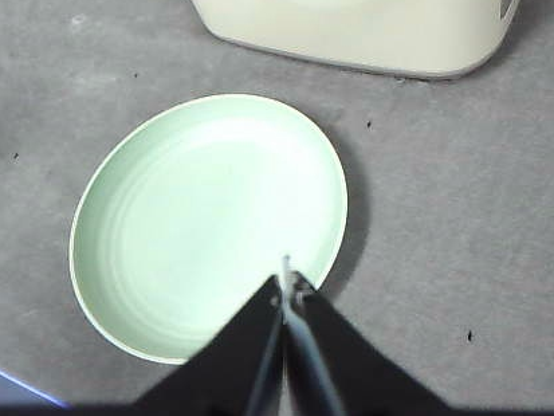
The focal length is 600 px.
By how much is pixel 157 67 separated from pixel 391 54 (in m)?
0.213

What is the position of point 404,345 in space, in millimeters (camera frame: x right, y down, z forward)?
(76, 82, 366)

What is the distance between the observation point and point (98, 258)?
0.432 meters

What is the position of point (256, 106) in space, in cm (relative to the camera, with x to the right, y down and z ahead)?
(-1.5, -7.5, 44.4)

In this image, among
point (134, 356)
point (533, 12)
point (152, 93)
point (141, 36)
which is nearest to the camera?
point (134, 356)

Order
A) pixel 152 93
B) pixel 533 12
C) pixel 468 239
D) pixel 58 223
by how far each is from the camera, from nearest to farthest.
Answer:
pixel 468 239, pixel 533 12, pixel 58 223, pixel 152 93

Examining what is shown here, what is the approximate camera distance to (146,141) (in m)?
0.459

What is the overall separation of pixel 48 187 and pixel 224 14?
199 millimetres

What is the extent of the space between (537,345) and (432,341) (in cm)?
5.7

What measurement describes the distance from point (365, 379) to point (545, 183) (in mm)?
338

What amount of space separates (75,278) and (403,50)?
270mm

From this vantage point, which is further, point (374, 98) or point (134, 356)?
point (374, 98)

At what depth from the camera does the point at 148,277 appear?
424mm

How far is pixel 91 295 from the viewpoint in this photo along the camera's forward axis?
16.29 inches

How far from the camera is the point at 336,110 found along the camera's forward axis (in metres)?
0.451

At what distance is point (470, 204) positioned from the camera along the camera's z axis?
1.285 ft

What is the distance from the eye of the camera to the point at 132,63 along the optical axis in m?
0.531

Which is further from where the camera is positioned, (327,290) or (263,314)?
(327,290)

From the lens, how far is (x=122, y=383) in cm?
40.5

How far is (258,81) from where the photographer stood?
0.483 meters

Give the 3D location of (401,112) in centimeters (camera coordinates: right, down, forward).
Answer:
(9.1, -7.0, 43.5)

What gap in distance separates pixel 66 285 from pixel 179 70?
0.197m

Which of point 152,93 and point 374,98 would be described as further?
point 152,93
